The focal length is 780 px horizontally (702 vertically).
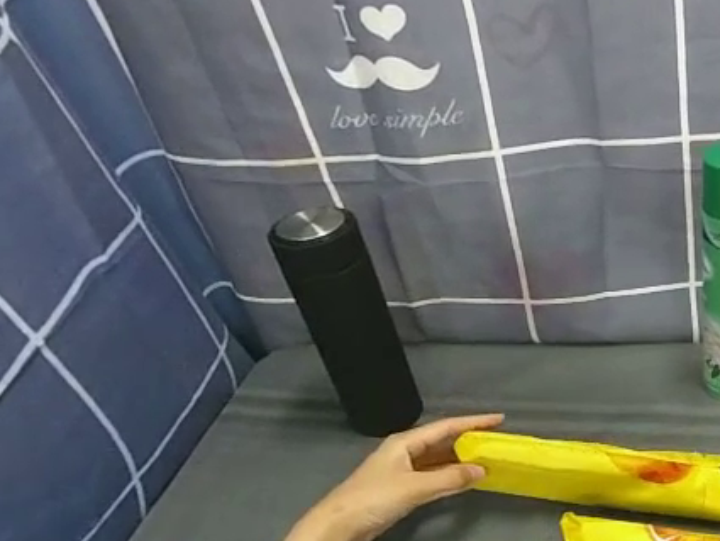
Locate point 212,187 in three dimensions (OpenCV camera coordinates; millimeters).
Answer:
(-124, -82, 787)

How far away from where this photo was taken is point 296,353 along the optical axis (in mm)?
867

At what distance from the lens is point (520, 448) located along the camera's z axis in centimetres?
55.0

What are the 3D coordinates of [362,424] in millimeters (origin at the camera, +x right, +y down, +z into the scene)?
(2, 150, 718)

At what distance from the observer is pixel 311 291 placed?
0.639 metres

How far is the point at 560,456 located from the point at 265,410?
32.8 cm

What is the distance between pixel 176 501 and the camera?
71.2 cm

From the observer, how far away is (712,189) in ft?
1.723

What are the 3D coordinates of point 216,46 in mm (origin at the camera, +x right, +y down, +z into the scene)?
(-102, -189, 671)

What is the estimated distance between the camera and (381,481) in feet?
1.799

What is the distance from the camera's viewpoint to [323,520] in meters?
0.533

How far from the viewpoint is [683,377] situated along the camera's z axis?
0.672 meters

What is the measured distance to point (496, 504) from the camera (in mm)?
599
